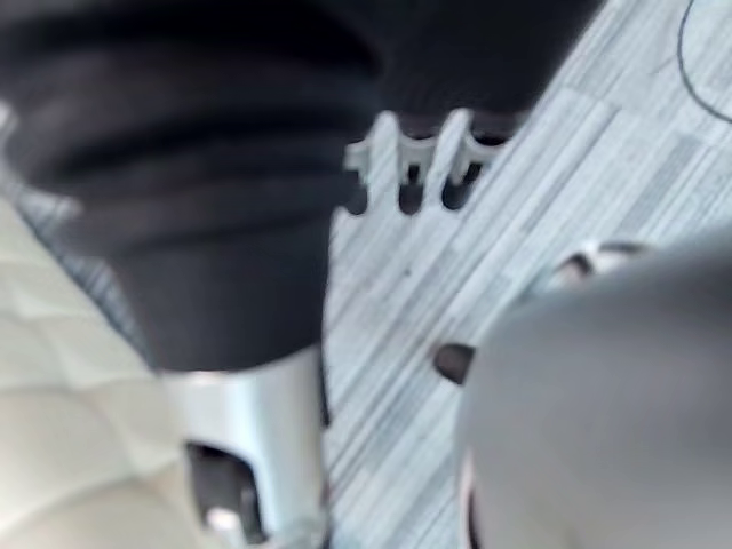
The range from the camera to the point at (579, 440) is 9.8 cm.
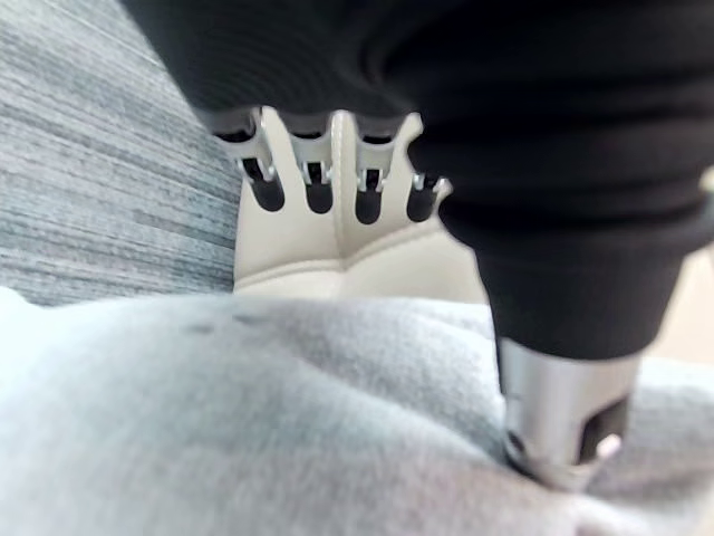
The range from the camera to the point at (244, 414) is 6.7 cm.
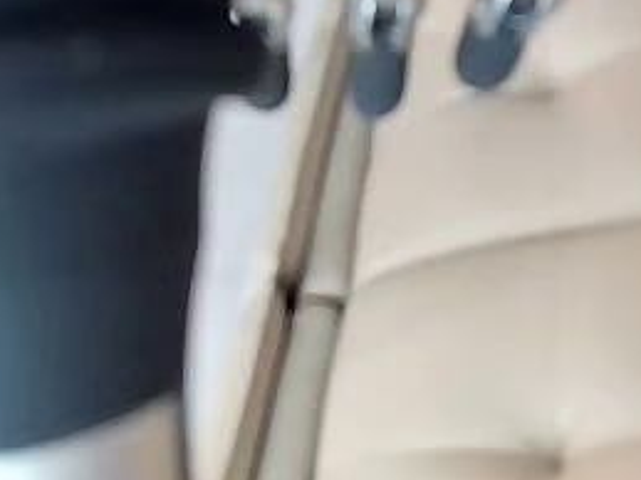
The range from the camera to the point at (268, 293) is 77.5 cm.
